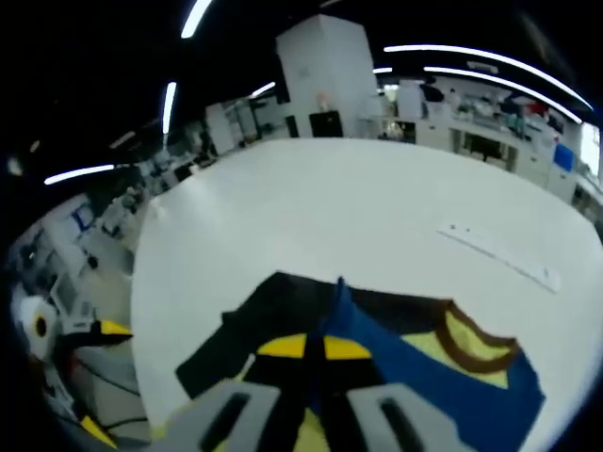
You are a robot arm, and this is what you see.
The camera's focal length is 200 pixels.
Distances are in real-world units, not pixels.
Checking: how far is the spot at (434, 187) from the spot at (457, 346)? Roughly is fine. Spell it out.
Forty-two centimetres.
What distance separates the spot at (189, 394) from the spot at (434, 145)? Roughly is fine. Spell it out.
Two hundred forty-two centimetres.
Say the depth of the spot at (159, 321). Roughly is fine. Spell it out.
Twenty-seven centimetres.
Estimate the distance from the camera to the spot at (434, 187). Roughly is fine. Spell it out.
Forty-three centimetres.
For this photo, is the spot at (189, 394) or the spot at (434, 145) closer to the camera?
The spot at (189, 394).
the depth at the spot at (457, 346)? Roughly is fine. Spell it out.
Fifteen centimetres.
The spot at (151, 271) and the spot at (263, 276): distance? Roughly is fine. Spell it out.
Thirty-five centimetres.
